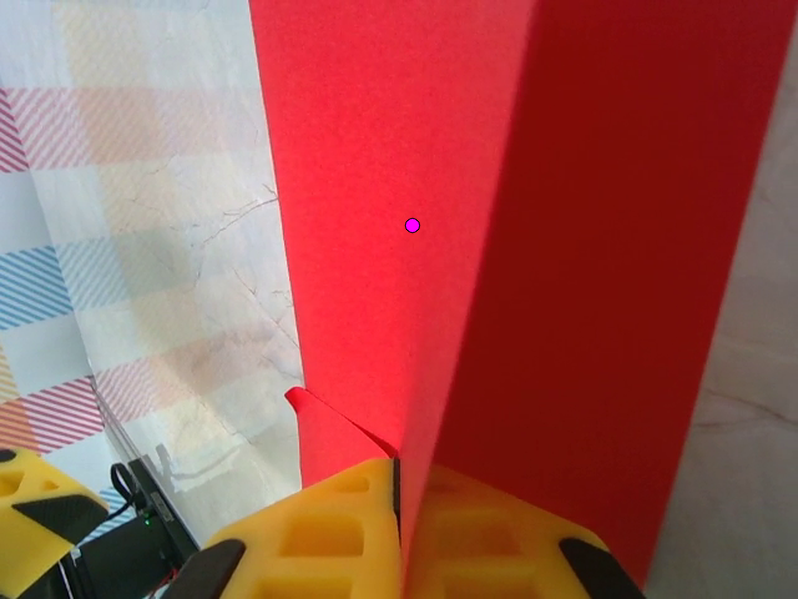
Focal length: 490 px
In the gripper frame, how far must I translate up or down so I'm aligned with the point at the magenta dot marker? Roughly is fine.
Up: 5 cm
